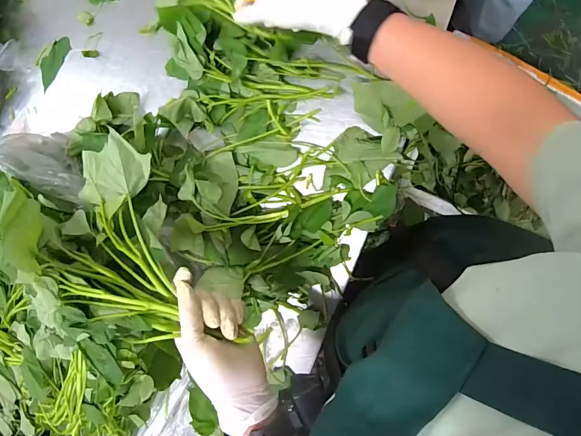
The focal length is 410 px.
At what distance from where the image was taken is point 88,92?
566mm

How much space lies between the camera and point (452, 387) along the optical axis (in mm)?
191

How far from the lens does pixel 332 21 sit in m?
0.335

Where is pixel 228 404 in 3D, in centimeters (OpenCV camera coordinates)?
(-5.7, 16.5, 33.0)

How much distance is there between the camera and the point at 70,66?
0.566m

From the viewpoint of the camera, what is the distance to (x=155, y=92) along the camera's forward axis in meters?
0.536

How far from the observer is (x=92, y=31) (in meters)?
0.546

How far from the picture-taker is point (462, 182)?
979mm

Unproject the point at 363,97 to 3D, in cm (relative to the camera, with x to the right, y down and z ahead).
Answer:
(8.3, -14.0, 44.7)

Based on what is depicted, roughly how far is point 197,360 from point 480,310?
0.795ft

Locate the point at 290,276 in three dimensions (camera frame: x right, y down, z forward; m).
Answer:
(0.000, 0.072, 0.501)

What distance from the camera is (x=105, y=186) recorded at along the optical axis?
15.08 inches

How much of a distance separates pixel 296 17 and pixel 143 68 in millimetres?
288

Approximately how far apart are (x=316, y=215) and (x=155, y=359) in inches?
10.27

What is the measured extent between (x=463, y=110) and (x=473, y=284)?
15.5cm

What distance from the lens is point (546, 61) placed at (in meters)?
1.100

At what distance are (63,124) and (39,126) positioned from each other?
69 millimetres
